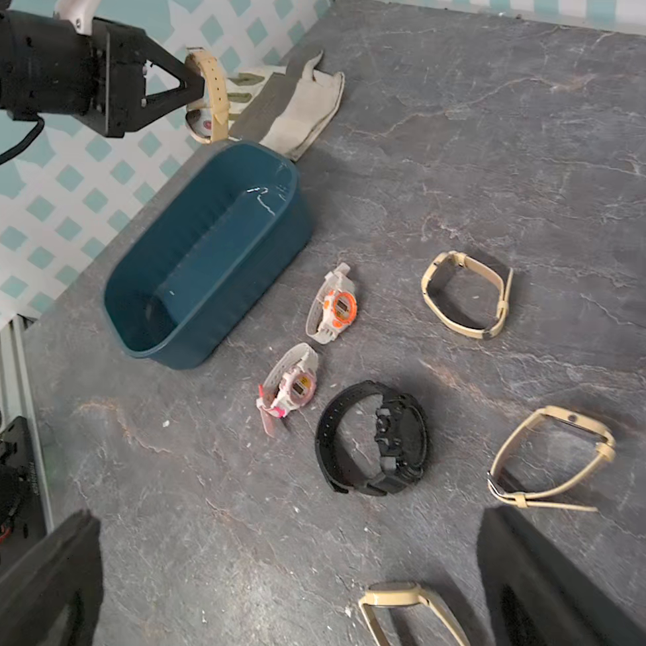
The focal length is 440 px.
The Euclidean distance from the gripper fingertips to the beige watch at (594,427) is 233 mm.
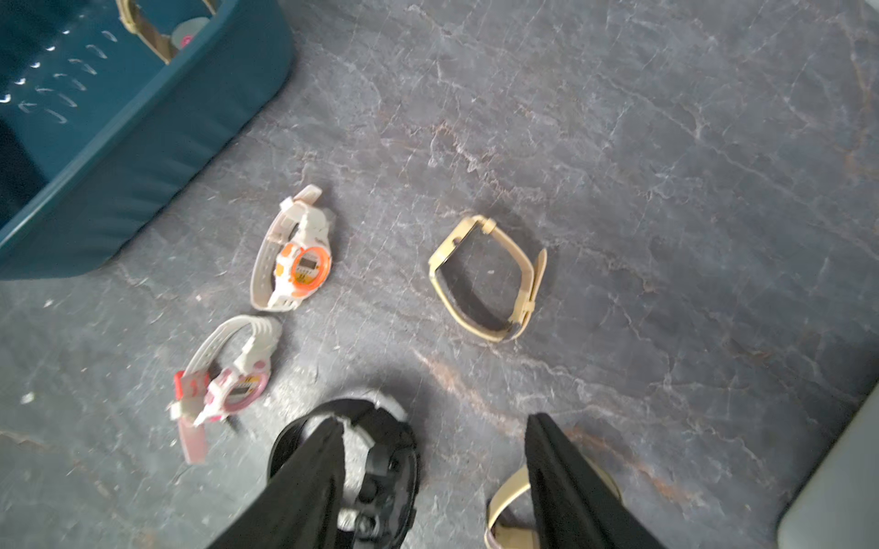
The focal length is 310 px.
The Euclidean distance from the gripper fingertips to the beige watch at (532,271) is 106 mm.
